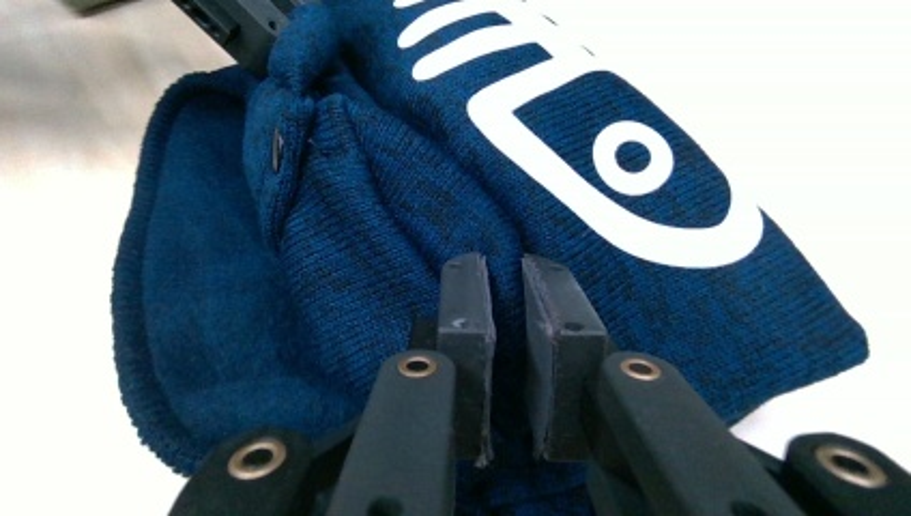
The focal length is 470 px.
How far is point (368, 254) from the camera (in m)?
0.105
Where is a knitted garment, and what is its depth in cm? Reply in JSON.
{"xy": [437, 136], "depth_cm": 11.7}
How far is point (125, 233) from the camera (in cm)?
14.4
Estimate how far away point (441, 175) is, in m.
0.112
